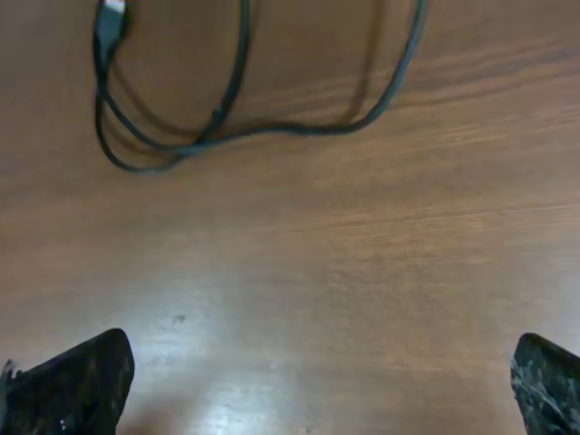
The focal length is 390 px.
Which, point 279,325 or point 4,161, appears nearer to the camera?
point 279,325

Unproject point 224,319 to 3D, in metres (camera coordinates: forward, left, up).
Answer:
(0.342, 0.055, -0.087)

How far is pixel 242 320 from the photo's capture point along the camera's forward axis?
0.333 metres

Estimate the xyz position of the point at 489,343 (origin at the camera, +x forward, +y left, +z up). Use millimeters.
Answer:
(245, -131, -83)

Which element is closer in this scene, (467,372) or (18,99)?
(467,372)

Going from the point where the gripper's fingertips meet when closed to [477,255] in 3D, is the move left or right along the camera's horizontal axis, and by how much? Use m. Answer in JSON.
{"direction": "right", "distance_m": 0.113}

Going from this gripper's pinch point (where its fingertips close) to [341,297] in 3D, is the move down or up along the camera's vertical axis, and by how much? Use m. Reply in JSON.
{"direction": "down", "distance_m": 0.025}

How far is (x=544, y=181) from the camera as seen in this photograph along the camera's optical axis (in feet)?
0.722

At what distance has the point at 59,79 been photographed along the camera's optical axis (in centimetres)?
39.7

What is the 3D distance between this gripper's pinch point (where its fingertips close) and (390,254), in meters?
0.185

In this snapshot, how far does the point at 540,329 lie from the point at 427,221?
9.6 cm

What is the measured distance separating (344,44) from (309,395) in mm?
266

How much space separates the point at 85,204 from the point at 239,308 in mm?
195

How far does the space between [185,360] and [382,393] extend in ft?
0.603

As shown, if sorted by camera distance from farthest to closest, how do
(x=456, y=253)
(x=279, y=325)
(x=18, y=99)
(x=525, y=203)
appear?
(x=18, y=99) > (x=279, y=325) > (x=456, y=253) > (x=525, y=203)

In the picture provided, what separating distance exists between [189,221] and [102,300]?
143 mm

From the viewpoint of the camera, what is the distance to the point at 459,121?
9.34 inches

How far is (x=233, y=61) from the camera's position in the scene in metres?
0.306

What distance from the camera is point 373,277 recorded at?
276mm

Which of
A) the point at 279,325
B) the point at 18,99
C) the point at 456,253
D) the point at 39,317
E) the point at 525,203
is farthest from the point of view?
the point at 39,317

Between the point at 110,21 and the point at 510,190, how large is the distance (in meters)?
0.349

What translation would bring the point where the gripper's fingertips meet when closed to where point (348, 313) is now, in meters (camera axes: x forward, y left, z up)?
(0.194, -0.036, -0.037)

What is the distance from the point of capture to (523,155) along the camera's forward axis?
223mm

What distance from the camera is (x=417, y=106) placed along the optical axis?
0.248 metres

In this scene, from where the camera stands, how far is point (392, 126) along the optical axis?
0.257 metres

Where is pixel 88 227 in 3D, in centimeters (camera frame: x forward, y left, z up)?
(40.4, 19.7, -1.0)
